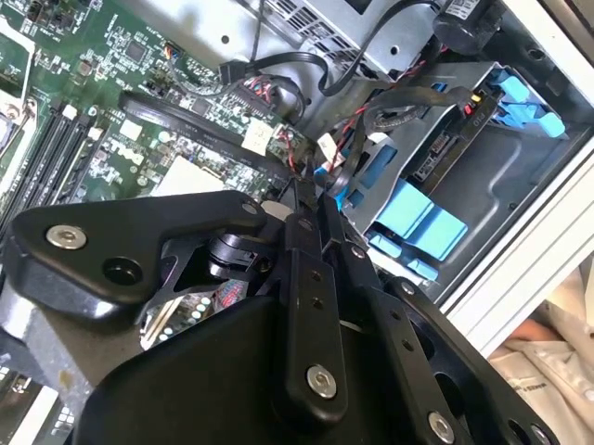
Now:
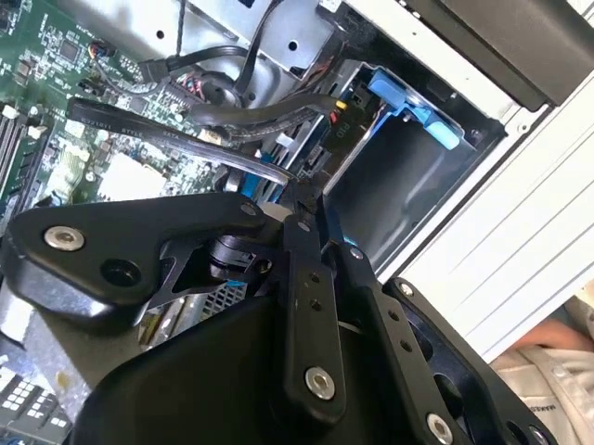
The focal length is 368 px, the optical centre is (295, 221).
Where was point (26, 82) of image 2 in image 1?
[84, 83]
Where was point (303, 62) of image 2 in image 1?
[401, 65]
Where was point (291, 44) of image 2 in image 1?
[393, 49]
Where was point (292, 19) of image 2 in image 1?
[397, 27]
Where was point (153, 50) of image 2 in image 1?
[218, 54]
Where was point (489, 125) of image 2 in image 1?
[584, 116]
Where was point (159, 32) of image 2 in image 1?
[224, 37]
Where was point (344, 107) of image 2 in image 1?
[479, 100]
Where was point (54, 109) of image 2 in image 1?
[110, 111]
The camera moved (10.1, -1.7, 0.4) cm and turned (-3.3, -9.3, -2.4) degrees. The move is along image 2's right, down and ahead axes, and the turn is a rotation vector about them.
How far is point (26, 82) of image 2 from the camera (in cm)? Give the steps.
In image 1: (84, 83)
Lens distortion: small
With the camera's turn undone = (84, 83) rotated by (3.3, 9.3, 2.4) degrees = (159, 62)
Shift in x = 159 - 26 = 133 px
Pixels from centre = 159 - 295 = -136 px
Depth = (focal length * move right - pixels from centre * move ahead) / shift = (368 * 10.1 - (-136) * 0.4) / 133 = (3716.8 - (-54.4)) / 133 = 3771.2 / 133 = 28.4 cm
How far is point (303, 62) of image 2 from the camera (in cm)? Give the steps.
In image 1: (401, 65)
Lens distortion: small
With the camera's turn undone = (401, 65) rotated by (3.3, 9.3, 2.4) degrees = (481, 34)
Shift in x = 481 - 303 = 178 px
Pixels from centre = 481 - 295 = 186 px
Depth = (focal length * move right - pixels from centre * move ahead) / shift = (368 * 10.1 - 186 * 0.4) / 178 = (3716.8 - 74.4) / 178 = 3642.4 / 178 = 20.5 cm
